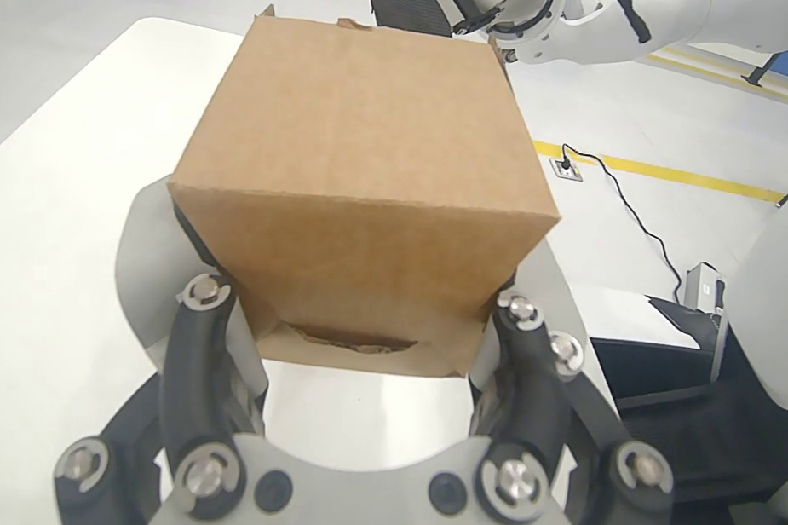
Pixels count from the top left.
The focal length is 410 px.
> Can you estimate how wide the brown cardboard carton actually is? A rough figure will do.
8 centimetres.
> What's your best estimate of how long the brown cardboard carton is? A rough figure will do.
11 centimetres.
